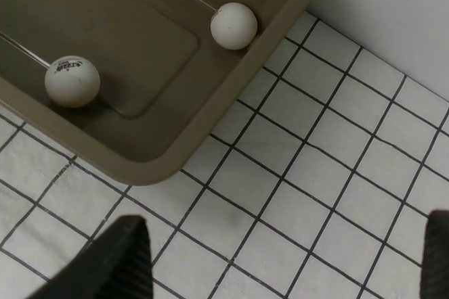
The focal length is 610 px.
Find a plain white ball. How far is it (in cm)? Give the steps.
Location: (232, 22)
Endpoints: (219, 44), (248, 8)
Apparent size = sqrt((248 - 219)^2 + (44 - 8)^2) = 46 px
True size: about 3.9 cm
Depth = focal length * true size / apparent size = 610 * 3.9 / 46 = 51.7 cm
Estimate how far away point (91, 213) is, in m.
0.458
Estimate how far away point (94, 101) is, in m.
0.496
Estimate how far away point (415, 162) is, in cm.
53.0
